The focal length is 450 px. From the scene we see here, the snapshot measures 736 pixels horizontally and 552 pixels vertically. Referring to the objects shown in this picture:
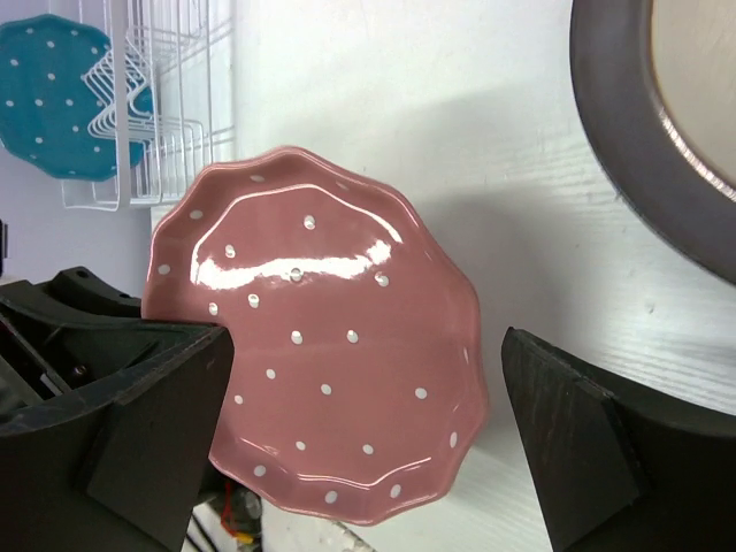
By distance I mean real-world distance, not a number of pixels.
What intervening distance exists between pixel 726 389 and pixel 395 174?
21.2 cm

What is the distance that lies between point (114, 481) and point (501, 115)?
0.238 metres

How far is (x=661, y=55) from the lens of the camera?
175 mm

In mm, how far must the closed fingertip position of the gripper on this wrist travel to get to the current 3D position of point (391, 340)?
67

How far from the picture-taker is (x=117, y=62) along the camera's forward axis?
0.400 meters

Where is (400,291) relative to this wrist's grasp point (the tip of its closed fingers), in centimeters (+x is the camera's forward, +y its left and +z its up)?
(5.6, -1.7, 1.3)

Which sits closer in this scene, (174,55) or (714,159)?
(714,159)

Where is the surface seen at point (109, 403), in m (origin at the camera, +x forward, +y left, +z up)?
(0.084, 0.048, -0.024)

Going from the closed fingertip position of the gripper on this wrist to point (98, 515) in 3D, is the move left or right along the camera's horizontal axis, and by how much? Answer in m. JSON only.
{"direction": "left", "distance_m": 0.046}

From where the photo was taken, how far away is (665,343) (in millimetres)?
194

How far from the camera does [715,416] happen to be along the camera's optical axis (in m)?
0.076

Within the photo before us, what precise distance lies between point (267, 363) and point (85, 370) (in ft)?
0.349

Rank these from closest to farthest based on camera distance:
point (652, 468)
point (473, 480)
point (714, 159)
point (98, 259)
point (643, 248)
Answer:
point (652, 468)
point (714, 159)
point (643, 248)
point (473, 480)
point (98, 259)

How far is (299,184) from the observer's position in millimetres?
213

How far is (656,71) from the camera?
0.175 metres

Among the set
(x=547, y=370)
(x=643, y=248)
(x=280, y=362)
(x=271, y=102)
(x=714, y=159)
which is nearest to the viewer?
(x=547, y=370)

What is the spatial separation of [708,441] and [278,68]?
423 millimetres

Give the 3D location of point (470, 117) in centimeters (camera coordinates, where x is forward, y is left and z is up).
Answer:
(26.1, -6.2, 9.0)

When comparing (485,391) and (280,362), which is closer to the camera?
(485,391)

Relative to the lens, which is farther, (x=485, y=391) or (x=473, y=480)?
(x=473, y=480)

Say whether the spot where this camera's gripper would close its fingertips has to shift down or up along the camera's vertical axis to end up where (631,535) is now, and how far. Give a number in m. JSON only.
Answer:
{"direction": "down", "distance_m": 0.024}

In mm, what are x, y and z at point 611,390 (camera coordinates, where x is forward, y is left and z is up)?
(89, -49, -23)

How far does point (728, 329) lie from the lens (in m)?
0.177

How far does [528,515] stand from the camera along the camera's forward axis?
249mm

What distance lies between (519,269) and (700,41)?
0.122m

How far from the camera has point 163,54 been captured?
2.008 feet

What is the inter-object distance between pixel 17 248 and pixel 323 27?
0.568 meters
